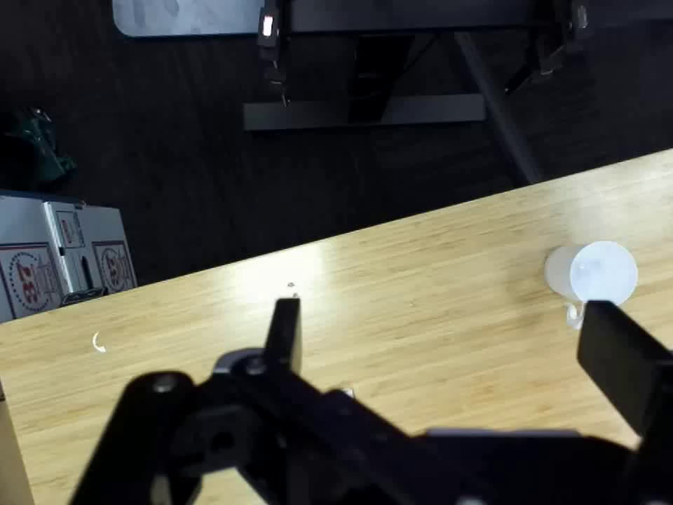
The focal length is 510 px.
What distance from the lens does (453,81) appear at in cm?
136.8

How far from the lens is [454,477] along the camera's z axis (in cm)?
7.4

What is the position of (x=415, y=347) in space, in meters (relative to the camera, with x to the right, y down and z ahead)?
(0.100, 0.120, 0.648)

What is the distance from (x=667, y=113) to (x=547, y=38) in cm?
107.4

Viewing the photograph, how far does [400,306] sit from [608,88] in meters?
1.08

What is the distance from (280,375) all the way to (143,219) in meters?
1.43

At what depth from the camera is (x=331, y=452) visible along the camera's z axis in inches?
3.30

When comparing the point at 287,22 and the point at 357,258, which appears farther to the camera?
the point at 357,258

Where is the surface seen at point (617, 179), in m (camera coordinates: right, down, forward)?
(0.348, -0.090, 0.629)

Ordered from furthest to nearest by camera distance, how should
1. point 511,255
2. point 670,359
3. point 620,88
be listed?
point 620,88 → point 511,255 → point 670,359

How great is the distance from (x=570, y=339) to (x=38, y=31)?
4.985 feet

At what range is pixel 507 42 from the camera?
53.44 inches

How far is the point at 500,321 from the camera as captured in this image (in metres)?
0.64

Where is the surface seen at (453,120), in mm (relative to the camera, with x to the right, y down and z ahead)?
(303, -341, 1322)

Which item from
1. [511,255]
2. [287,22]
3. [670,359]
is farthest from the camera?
[511,255]

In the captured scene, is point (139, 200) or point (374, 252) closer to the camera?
point (374, 252)

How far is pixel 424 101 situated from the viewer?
1.32 metres

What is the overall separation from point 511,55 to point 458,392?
3.427 ft

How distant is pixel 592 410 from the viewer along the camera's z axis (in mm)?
641

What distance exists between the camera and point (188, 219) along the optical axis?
4.717 feet

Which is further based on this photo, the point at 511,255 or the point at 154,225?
the point at 154,225

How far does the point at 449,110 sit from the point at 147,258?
91.4 cm

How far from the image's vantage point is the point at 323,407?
0.307 ft
